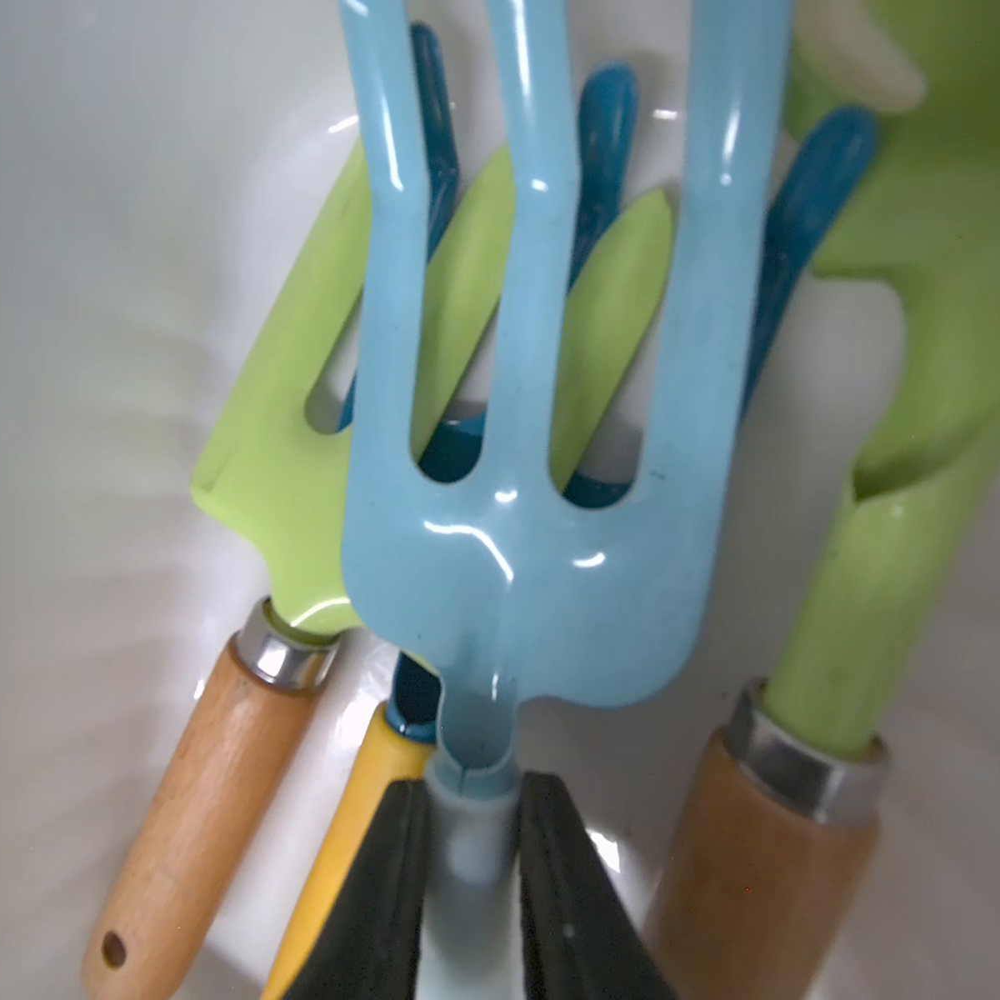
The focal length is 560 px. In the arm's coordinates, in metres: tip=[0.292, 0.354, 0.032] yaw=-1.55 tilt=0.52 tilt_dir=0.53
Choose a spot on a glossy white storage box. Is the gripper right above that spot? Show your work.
Glossy white storage box: pixel (85, 164)
Where the gripper would land: (460, 816)
Gap right in the image ~ -0.054 m
Gap up in the image ~ 0.097 m
Image right, in the arm's axes = (cos(yaw), sin(yaw)) = (cos(-1.55), sin(-1.55)) = (0.021, -1.000)
Image up, in the arm's axes = (-sin(yaw), cos(yaw)) = (1.000, 0.021)
Move = gap right * image right + gap up * image up = -0.054 * (0.021, -1.000) + 0.097 * (1.000, 0.021) = (0.096, 0.056) m
New position = tip + move = (0.292, 0.354) + (0.096, 0.056) = (0.388, 0.410) m
Length of the move = sqrt(0.096**2 + 0.056**2) = 0.111 m
Lined up (within 0.02 m)? 0.111 >= 0.02, so no
